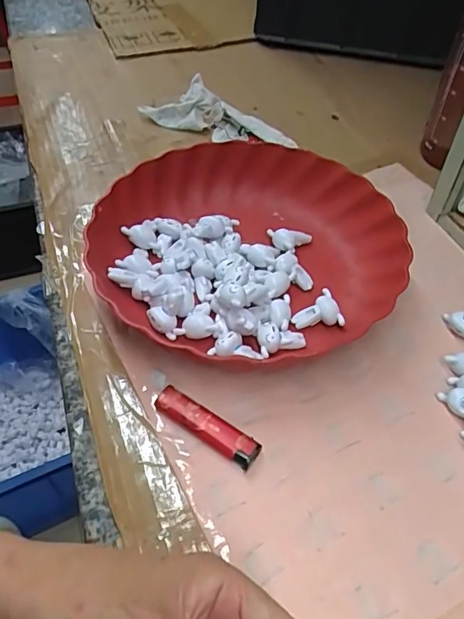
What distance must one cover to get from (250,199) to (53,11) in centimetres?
70.3

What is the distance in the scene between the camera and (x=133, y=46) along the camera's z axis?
74.4cm

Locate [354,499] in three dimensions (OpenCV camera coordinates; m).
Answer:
(0.075, 0.115, 0.299)

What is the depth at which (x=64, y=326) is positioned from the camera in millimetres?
384

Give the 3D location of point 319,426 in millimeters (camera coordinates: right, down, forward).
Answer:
(59, 79, 331)

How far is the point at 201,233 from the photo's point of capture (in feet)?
1.35

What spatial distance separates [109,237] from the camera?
0.41 metres

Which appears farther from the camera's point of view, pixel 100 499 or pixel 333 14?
pixel 333 14

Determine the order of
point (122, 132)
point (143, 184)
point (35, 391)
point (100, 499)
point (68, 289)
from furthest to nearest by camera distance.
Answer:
1. point (35, 391)
2. point (122, 132)
3. point (143, 184)
4. point (68, 289)
5. point (100, 499)

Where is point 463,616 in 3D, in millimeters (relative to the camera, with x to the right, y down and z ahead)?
(122, 162, 259)

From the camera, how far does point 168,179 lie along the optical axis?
46.0cm

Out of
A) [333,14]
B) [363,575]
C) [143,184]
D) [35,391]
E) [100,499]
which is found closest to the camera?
[363,575]

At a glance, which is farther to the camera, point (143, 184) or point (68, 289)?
point (143, 184)

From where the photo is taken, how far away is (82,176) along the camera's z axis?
1.700ft

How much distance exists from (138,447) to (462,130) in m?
0.37

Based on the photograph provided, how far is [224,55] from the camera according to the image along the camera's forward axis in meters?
0.75

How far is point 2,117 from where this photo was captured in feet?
6.67

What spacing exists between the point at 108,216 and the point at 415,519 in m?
0.32

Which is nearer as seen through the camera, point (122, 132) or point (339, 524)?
point (339, 524)

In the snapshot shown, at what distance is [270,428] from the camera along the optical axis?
1.077 ft

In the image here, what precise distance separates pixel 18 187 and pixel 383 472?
1.52 meters

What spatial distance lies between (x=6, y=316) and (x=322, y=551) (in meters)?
0.96

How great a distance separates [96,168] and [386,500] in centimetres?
42.1
